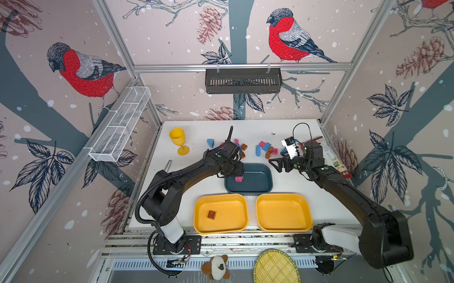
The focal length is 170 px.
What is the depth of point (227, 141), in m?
0.73
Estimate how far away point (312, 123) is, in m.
1.24
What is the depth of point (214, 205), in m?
0.85
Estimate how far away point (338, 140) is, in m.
1.11
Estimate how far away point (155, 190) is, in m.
0.47
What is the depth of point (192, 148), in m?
1.10
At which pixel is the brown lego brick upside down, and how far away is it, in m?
(211, 214), 0.812 m
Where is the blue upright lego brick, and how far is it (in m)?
(258, 150), 1.062 m
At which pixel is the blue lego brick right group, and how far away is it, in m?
(267, 145), 1.106 m
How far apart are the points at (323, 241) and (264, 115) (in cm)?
83.3
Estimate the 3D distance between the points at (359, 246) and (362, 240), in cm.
2.7
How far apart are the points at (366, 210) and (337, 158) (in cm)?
61.2
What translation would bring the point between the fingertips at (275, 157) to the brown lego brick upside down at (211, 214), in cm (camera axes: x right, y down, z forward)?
-30.9, 26.9, -3.2
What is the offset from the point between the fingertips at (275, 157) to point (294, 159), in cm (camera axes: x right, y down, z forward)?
5.9, -0.2, -10.2
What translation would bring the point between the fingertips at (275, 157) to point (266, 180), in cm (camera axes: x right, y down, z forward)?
-2.7, 13.8, 8.9
